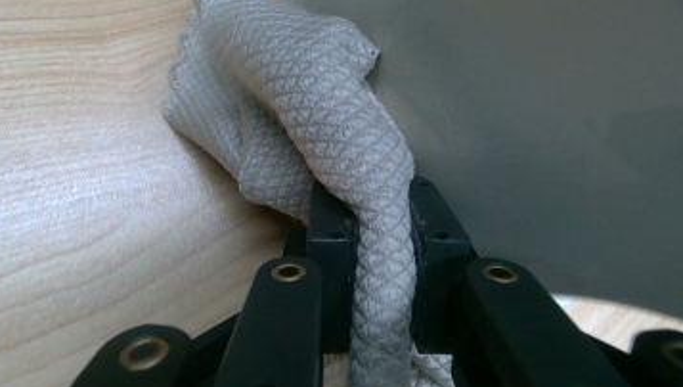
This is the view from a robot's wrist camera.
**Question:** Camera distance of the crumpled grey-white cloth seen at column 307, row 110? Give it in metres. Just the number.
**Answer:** 0.091

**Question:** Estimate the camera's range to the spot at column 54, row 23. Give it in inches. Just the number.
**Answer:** 5.2

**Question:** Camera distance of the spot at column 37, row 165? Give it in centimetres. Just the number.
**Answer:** 11.8

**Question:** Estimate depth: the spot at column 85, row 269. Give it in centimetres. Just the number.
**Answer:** 11.4

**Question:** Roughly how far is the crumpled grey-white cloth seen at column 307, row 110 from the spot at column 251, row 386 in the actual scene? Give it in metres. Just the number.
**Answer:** 0.058

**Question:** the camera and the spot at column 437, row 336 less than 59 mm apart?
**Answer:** No.

